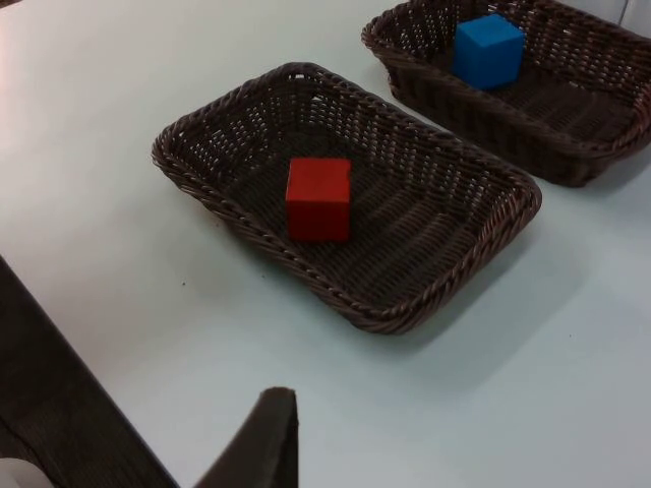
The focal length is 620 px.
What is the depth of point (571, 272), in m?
0.498
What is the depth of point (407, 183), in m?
0.554
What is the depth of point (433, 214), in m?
0.534
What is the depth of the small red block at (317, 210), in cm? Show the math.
Physical size ≈ 6.6 cm
Opposite edges: (317, 240), (318, 159)
Size in pixels = √((318 − 317)² + (240 − 159)²) = 81 px
Depth = focal length × physical size / size in pixels = 620 × 6.6 / 81 = 50.5 cm
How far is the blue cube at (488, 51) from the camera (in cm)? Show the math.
Physical size ≈ 6.6 cm
Opposite edges: (455, 48), (522, 54)
Size in pixels = √((522 − 455)² + (54 − 48)²) = 67 px
Depth = focal length × physical size / size in pixels = 620 × 6.6 / 67 = 61.1 cm
